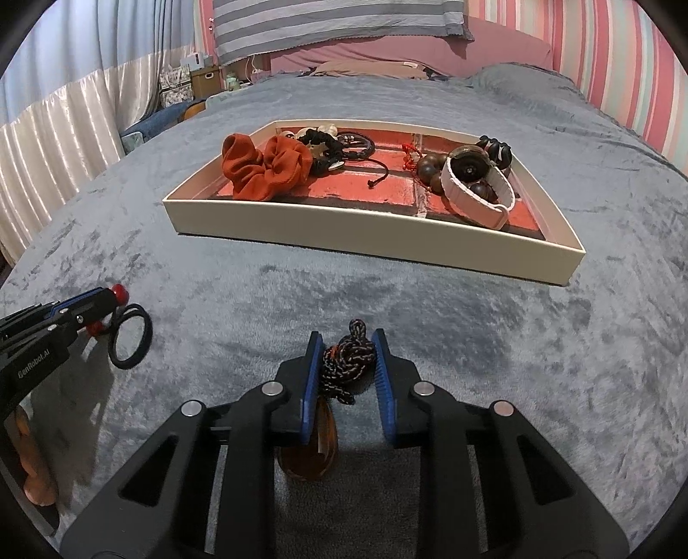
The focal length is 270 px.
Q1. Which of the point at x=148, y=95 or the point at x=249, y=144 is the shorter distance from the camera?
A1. the point at x=249, y=144

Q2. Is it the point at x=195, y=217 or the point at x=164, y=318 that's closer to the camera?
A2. the point at x=164, y=318

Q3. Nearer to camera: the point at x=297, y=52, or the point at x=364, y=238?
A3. the point at x=364, y=238

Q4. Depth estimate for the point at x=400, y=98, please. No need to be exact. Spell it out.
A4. sixty-three centimetres

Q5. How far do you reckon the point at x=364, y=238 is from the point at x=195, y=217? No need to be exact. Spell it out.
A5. thirteen centimetres

